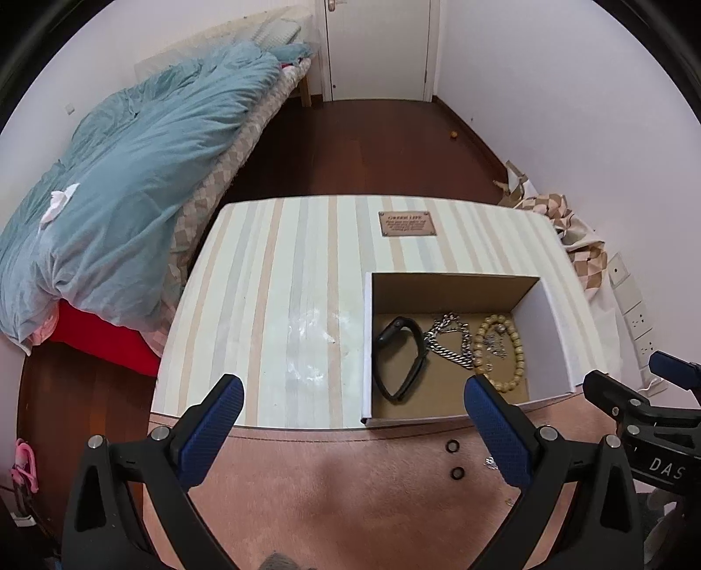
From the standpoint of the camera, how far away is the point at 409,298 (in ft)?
0.840

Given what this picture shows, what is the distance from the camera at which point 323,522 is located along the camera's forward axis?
0.176 meters

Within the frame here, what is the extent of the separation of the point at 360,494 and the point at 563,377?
0.678 ft

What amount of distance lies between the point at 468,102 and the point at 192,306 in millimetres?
1887

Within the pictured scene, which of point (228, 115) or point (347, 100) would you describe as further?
point (347, 100)

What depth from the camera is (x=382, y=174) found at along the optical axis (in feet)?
3.857

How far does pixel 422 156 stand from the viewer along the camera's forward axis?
1271 millimetres

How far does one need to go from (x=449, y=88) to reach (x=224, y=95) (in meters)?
1.810

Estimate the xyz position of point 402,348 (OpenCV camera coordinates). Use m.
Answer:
(0.051, 0.051, 0.263)

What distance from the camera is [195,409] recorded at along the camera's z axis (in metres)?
0.077

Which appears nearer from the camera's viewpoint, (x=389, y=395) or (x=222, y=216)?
(x=389, y=395)

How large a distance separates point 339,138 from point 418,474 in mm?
1635

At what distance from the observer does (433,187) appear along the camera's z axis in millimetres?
1121

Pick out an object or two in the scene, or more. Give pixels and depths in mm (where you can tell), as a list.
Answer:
- brown label [408,224]: 356 mm
- open cardboard box [557,333]: 191 mm
- black smartwatch [399,358]: 258 mm
- beige bead bracelet [504,351]
- teal duvet [132,176]
- silver chain [451,340]

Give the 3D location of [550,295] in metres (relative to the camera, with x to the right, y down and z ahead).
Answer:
(0.190, -0.002, 0.208)

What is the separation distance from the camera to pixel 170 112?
1.398 ft

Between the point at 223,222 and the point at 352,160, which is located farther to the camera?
the point at 352,160

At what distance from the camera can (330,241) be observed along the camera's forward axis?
13.49 inches
